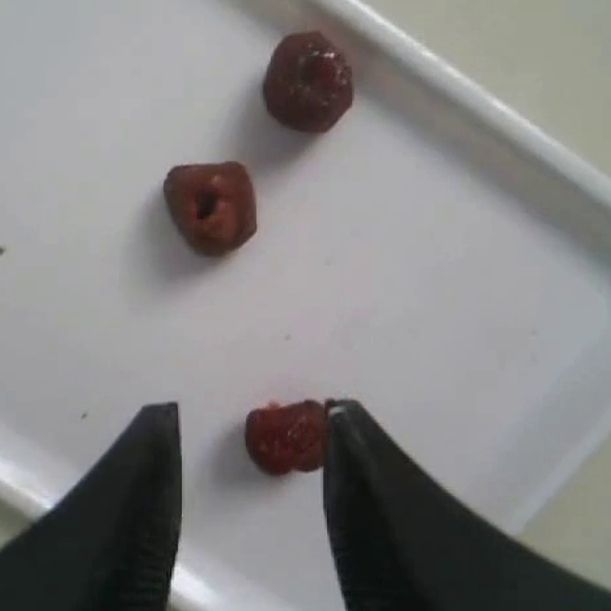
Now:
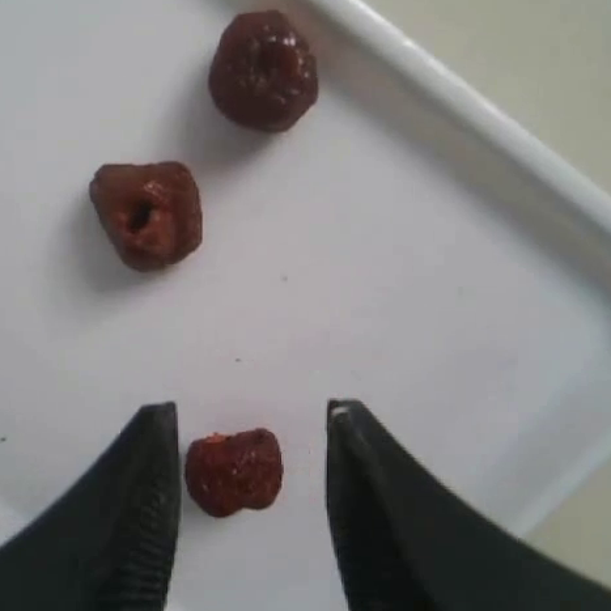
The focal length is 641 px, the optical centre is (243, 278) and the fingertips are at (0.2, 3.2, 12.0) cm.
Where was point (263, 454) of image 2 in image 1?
[313, 418]
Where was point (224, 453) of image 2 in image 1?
[280, 417]
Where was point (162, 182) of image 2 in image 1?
[224, 178]
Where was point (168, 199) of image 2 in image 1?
[229, 191]
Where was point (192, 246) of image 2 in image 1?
[249, 233]
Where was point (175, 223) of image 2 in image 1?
[235, 213]
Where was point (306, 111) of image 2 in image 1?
[344, 114]
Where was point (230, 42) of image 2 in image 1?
[281, 58]
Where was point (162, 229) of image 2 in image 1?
[225, 216]
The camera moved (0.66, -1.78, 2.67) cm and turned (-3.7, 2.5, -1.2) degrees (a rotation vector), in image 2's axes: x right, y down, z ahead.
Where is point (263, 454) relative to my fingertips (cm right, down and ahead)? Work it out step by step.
In image 1: (313, 418)
Lens distortion: small
Without the rotation = (313, 418) rotated by (3.7, -2.5, 1.2) degrees = (282, 376)
Disparity in y = 376 − 454 = -78 px
Pixels from centre = 376 − 278 = 98 px
Depth = (focal length × move down − pixels from centre × move ahead) ÷ disparity = (641 × (-1.78) − 98 × 2.67) ÷ (-78) = (-1140.98 − 261.66) ÷ (-78) = -1402.64 ÷ (-78) = 18.0 cm
Right of the camera = (x − centre x) × depth ÷ focal length = (263 − 243) × 18.0 ÷ 641 = 0.6 cm
Down from the camera = (y − centre y) × depth ÷ focal length = (454 − 278) × 18.0 ÷ 641 = 4.9 cm
From the fingertips = (right, down, depth) − fingertips = (0.6, 4.9, 18.0) − (0.2, 3.2, 12.0) = (0.4, 1.7, 6.0) cm
Would closing now pinch that exact spot? no
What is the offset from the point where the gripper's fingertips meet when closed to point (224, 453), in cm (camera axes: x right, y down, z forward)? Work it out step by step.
In image 1: (280, 417)
Lens distortion: small
Without the rotation = (280, 417) rotated by (3.7, -2.5, 1.2) degrees = (249, 374)
Disparity in y = 374 − 453 = -79 px
Pixels from centre = 374 − 278 = 96 px
Depth = (focal length × move down − pixels from centre × move ahead) ÷ disparity = (641 × (-1.78) − 96 × 2.67) ÷ (-79) = (-1140.98 − 256.32) ÷ (-79) = -1397.3 ÷ (-79) = 17.7 cm
Right of the camera = (x − centre x) × depth ÷ focal length = (224 − 243) × 17.7 ÷ 641 = -0.5 cm
Down from the camera = (y − centre y) × depth ÷ focal length = (453 − 278) × 17.7 ÷ 641 = 4.8 cm
From the fingertips = (right, down, depth) − fingertips = (-0.5, 4.8, 17.7) − (0.2, 3.2, 12.0) = (-0.7, 1.6, 5.7) cm
Would closing now pinch that exact spot? no
